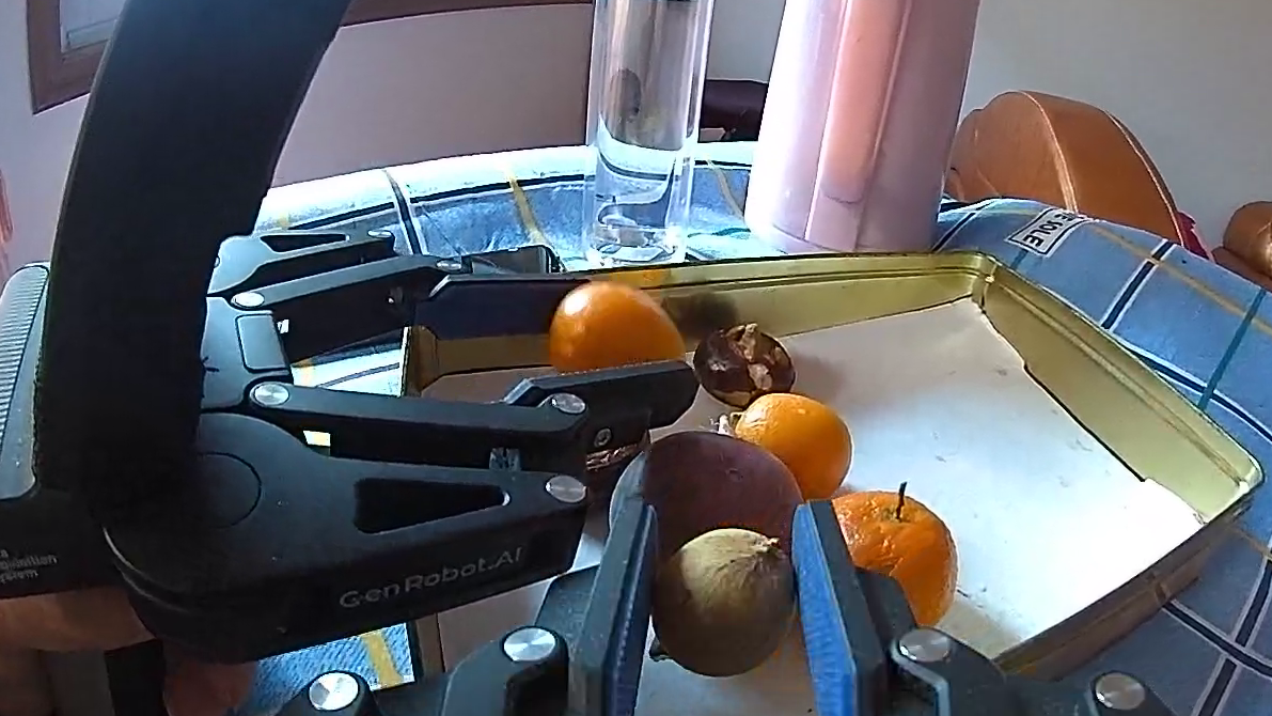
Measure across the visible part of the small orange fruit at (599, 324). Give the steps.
Actual size ≈ 3.3 cm
Edge pixels: (549, 331), (667, 315)
Size in pixels = √((667 - 549)² + (331 - 315)²) = 119 px
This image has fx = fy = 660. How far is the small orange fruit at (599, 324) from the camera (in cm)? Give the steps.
Depth = focal length × actual size / size in pixels = 660 × 3.3 / 119 = 18.3 cm
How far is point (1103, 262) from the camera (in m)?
0.38
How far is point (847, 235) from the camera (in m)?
0.41
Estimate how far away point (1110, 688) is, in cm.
6.3
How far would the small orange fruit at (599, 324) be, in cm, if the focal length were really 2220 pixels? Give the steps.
Depth = focal length × actual size / size in pixels = 2220 × 3.3 / 119 = 61.6 cm
